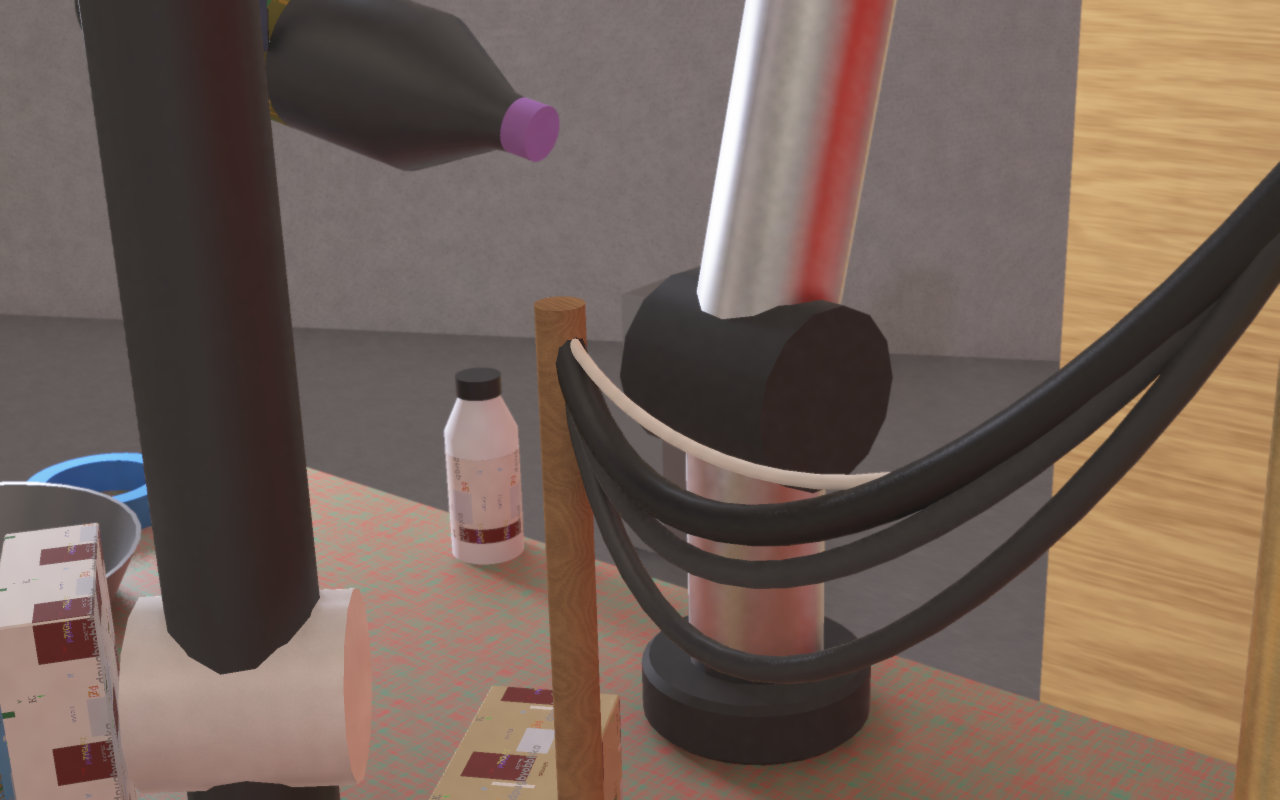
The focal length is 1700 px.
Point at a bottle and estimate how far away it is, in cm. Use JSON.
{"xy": [483, 471], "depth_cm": 110.6}
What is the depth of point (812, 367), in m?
0.83
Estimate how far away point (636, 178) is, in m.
4.43
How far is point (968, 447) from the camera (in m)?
0.41
